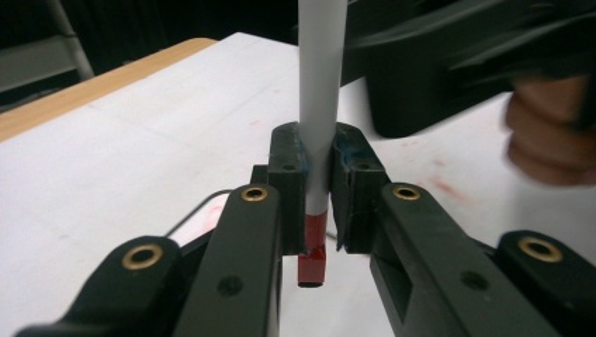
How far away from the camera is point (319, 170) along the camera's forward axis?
0.320 ft

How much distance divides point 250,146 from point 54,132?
0.197 meters

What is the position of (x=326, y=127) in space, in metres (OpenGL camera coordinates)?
(0.008, 0.012, -0.088)

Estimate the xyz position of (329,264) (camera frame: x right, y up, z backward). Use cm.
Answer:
(2.0, -6.1, -19.4)

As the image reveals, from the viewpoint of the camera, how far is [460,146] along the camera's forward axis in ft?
0.976

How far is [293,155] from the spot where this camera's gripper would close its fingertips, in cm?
2.2

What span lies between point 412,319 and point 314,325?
12.0 cm

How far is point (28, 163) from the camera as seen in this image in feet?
0.863

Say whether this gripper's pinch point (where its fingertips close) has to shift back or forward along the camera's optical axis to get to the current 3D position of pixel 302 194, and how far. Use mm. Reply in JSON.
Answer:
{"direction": "back", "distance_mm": 27}

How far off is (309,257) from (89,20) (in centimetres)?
174.6

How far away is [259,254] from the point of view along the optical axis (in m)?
0.056

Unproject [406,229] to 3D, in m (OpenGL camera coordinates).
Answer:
(0.022, -0.012, -0.062)

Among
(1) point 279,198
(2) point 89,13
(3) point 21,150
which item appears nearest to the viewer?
(1) point 279,198

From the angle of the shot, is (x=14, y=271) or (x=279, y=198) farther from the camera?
(x=14, y=271)

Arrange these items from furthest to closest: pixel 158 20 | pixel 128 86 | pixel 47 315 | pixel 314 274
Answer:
pixel 158 20
pixel 128 86
pixel 47 315
pixel 314 274

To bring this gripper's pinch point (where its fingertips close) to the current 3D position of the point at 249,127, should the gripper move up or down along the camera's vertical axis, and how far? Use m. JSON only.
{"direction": "up", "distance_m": 0.039}

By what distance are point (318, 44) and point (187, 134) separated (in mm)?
256

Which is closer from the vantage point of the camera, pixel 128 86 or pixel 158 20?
pixel 128 86

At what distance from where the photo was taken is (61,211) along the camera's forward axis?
224 millimetres

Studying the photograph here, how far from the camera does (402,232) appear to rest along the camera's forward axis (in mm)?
63

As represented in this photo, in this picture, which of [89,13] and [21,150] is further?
[89,13]

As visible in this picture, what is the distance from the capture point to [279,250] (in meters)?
0.063

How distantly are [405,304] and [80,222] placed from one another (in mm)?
234

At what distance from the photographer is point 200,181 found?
25.2 cm

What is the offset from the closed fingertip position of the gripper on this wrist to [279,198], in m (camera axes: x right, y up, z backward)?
(-0.009, -0.012, 0.034)

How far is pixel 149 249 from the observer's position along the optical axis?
2.40 inches

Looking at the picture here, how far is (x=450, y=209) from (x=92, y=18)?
173.2cm
